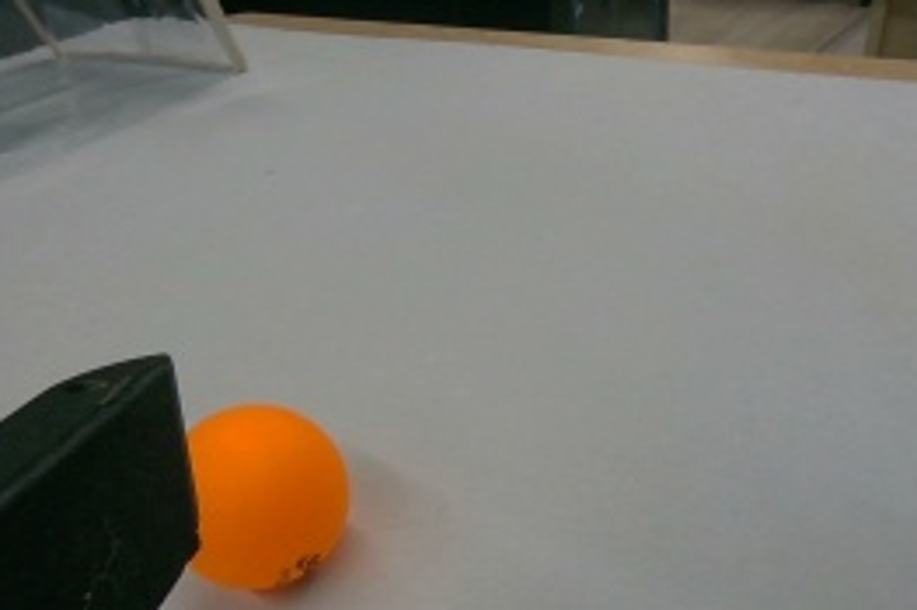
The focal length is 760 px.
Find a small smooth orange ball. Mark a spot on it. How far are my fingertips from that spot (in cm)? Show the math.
Where the fingertips would meet: at (571, 437), depth ≈ 11.2 cm
Small smooth orange ball: at (263, 454), depth ≈ 15.4 cm
Ahead = object depth - fingertip depth = 15.4 - 11.2 = 4.2 cm
Right of the fingertips ≈ -5.9 cm
Down from the fingertips ≈ 0.6 cm
Total distance = √(ahead² + right² + down²) = √(4.2² + (-5.9)² + 0.6²) = 7.3 cm
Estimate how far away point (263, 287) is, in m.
0.277
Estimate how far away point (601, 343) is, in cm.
22.7
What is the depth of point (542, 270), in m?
0.265
